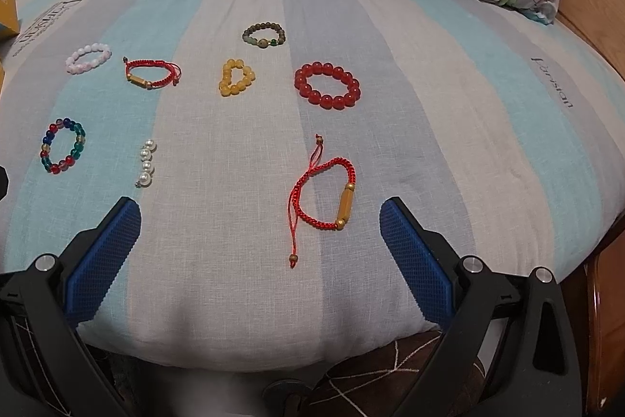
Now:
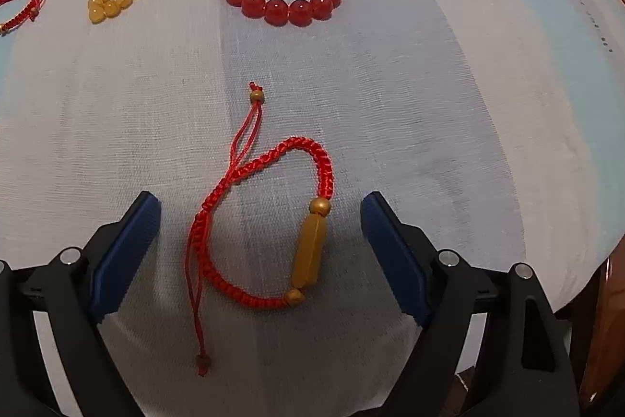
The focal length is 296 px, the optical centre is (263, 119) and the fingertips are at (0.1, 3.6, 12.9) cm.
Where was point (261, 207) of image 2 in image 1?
[323, 186]
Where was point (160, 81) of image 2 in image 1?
[269, 130]
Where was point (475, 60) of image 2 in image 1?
[437, 125]
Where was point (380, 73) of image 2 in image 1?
[379, 132]
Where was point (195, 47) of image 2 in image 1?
[286, 115]
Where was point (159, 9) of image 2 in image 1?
[263, 93]
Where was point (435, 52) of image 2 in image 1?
[412, 122]
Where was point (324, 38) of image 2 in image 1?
[350, 115]
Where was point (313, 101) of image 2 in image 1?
[346, 143]
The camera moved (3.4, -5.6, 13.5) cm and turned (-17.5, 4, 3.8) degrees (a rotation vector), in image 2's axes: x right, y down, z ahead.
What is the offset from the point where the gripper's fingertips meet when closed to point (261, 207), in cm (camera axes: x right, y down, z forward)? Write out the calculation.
Same point in image 1: (323, 186)
Lens distortion: small
Corrected for the turn = (323, 186) rotated by (17.5, -4, -3.8) degrees = (302, 91)
Disparity in y = 91 − 207 = -116 px
Pixels from centre = 91 − 119 = -28 px
Depth = (focal length × move down − pixels from centre × move ahead) ÷ disparity = (296 × (-5.6) − (-28) × 13.5) ÷ (-116) = (-1657.6 − (-378)) ÷ (-116) = -1279.6 ÷ (-116) = 11.0 cm
Right of the camera = (x − centre x) × depth ÷ focal length = (261 − 263) × 11.0 ÷ 296 = -0.1 cm
Down from the camera = (y − centre y) × depth ÷ focal length = (207 − 119) × 11.0 ÷ 296 = 3.3 cm
Offset = (right, down, depth) − fingertips = (-0.1, 3.3, 11.0) − (0.1, 3.6, 12.9) = (-0.2, -0.3, -1.9) cm
Is that point where the fingertips would close? yes
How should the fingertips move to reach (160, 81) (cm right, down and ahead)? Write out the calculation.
Same point in image 1: (269, 130)
Lens distortion: small
Corrected for the turn = (269, 130) rotated by (17.5, -4, -3.8) degrees = (246, 38)
Disparity in x = 246 − 160 = 86 px
Pixels from centre = 246 − 263 = -17 px
Depth = (focal length × move right − pixels from centre × move ahead) ÷ disparity = (296 × 3.4 − (-17) × 13.5) ÷ 86 = (1006.4 − (-229.5)) ÷ 86 = 1235.9 ÷ 86 = 14.4 cm
Right of the camera ≈ -5.3 cm
Down from the camera ≈ -2.0 cm
Offset = (right, down, depth) − fingertips = (-5.3, -2.0, 14.4) − (0.1, 3.6, 12.9) = (-5.4, -5.6, 1.5) cm
Is that point where the fingertips would close? no
